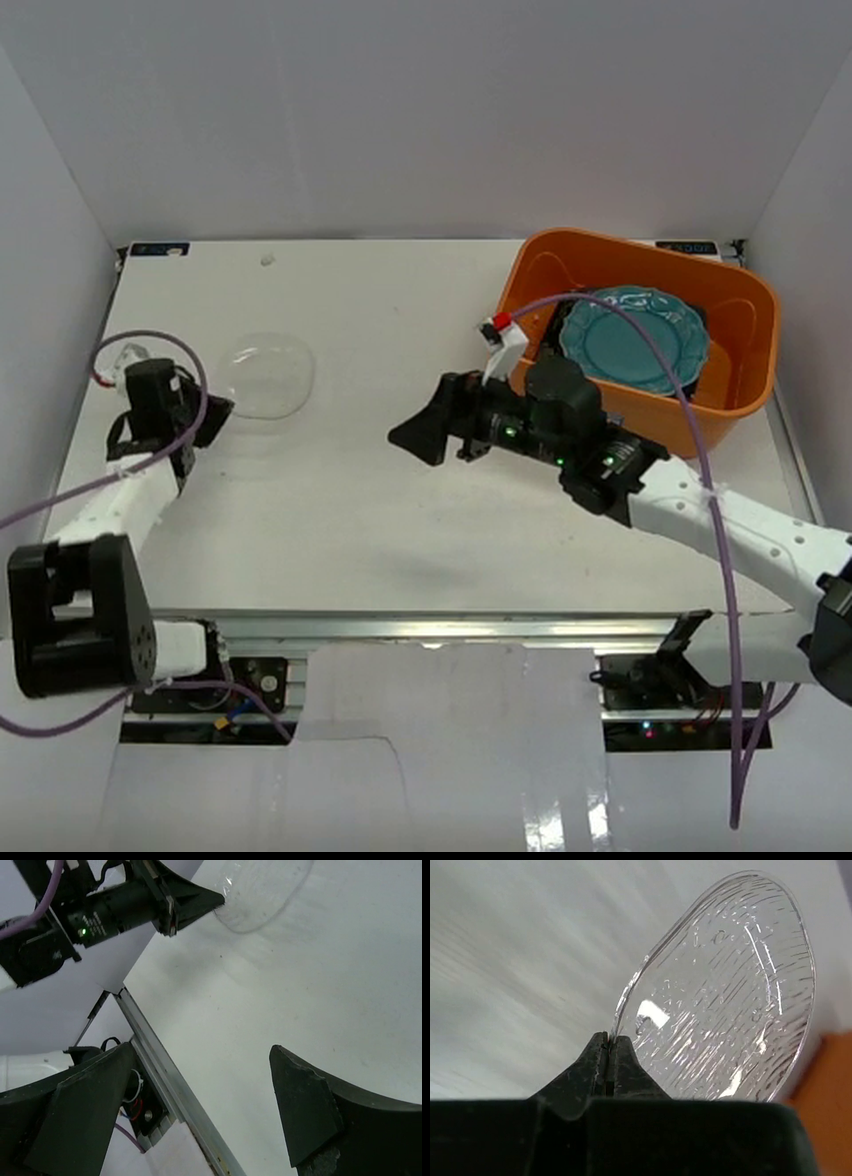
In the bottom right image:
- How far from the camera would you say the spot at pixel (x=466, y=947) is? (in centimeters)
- 18.5 cm.
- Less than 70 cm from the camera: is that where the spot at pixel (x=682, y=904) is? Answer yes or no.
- Yes.
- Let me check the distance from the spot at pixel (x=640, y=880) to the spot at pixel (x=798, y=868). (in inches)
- 9.9 in.
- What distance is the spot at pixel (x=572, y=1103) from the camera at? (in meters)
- 0.076 m.
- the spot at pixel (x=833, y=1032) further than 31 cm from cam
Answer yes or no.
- Yes.
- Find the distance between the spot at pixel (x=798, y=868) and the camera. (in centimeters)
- 40.9 cm.
